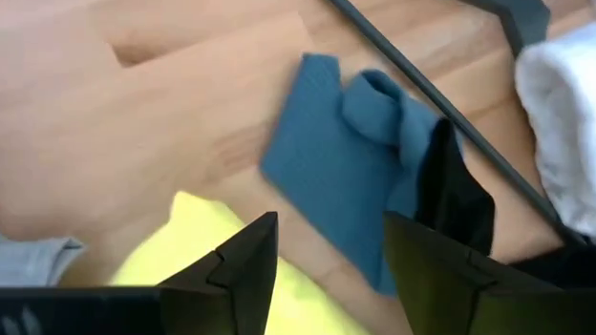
How far away does the spot at (182, 60) sit from the point where this was shot, in centimetres? Format: JSON
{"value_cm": 21.5}
the depth at the spot at (291, 199), in centimetres? Format: JSON
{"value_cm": 21.6}
What depth would a depth sensor at the camera report for the spot at (62, 283), in centimetres? Format: JSON
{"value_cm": 18.4}
Compute the depth of the spot at (167, 210) in camera coordinates. Use centimetres. Format: JSON
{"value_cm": 20.3}
Find the distance between the spot at (477, 74) and the camera. Use centimetres. Format: JSON
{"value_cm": 27.9}
